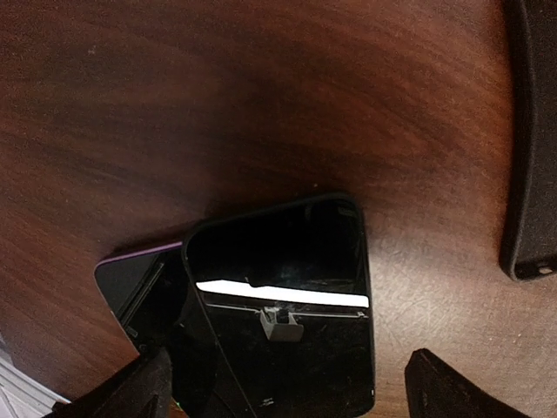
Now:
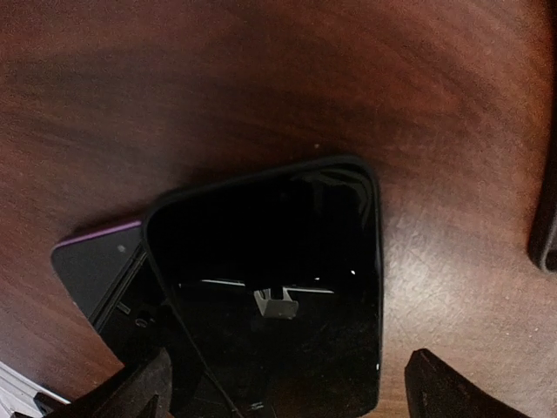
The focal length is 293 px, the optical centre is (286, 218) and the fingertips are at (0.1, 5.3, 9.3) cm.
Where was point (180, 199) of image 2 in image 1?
[213, 226]
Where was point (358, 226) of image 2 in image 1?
[348, 248]
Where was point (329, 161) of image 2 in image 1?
[324, 197]
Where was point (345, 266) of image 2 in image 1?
[340, 276]
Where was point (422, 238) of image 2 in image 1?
[402, 255]
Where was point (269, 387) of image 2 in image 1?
[279, 383]
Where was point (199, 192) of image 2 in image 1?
[228, 220]
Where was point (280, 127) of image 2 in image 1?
[287, 171]
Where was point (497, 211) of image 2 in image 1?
[467, 231]
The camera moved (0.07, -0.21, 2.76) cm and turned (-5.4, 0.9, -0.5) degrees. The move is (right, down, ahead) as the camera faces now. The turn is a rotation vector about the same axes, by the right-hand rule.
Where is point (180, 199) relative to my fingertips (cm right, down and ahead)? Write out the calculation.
Same point in image 1: (213, 226)
Lens distortion: too large to triangulate
Estimated depth ≈ 8.2 cm
Right of the camera ≈ -3.1 cm
Down from the camera ≈ -0.5 cm
From the fingertips = (right, down, depth) - fingertips = (-3.1, -0.5, 8.2) - (0.1, 5.3, 9.3) = (-3.2, -5.8, -1.1) cm
Between the fingers? no
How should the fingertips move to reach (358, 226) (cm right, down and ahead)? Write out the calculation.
Same point in image 1: (348, 248)
Lens distortion: small
Corrected for the turn = (348, 248) rotated by (5.4, -0.9, 0.5) degrees = (343, 221)
Shift in x = 343 - 358 = -15 px
Pixels from centre = 343 - 286 = 57 px
Depth = (focal length · move right - pixels from centre · move ahead) / shift = (293 · 0.07 - 57 · 2.76) / (-15) = (20.51 - 157.32) / (-15) = -136.81 / (-15) = 9.1 cm
Right of the camera = (x - centre x) · depth / focal length = (358 - 286) · 9.1 / 293 = 2.2 cm
Down from the camera = (y - centre y) · depth / focal length = (226 - 218) · 9.1 / 293 = 0.2 cm
From the fingertips = (right, down, depth) - fingertips = (2.2, 0.2, 9.1) - (0.1, 5.3, 9.3) = (2.1, -5.1, -0.2) cm
Between the fingers? no
